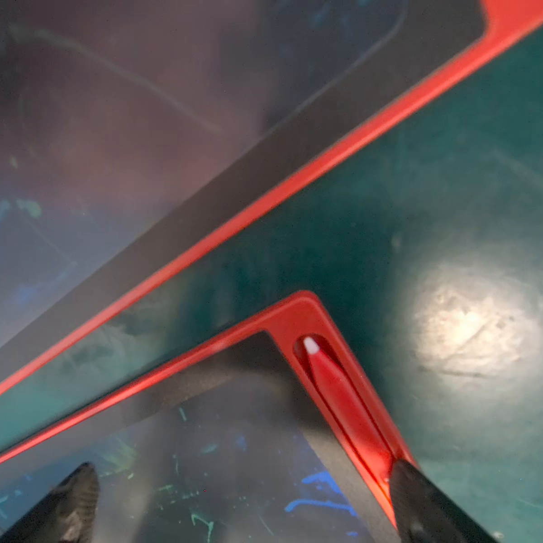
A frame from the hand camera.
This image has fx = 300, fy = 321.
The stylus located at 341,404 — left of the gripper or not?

No

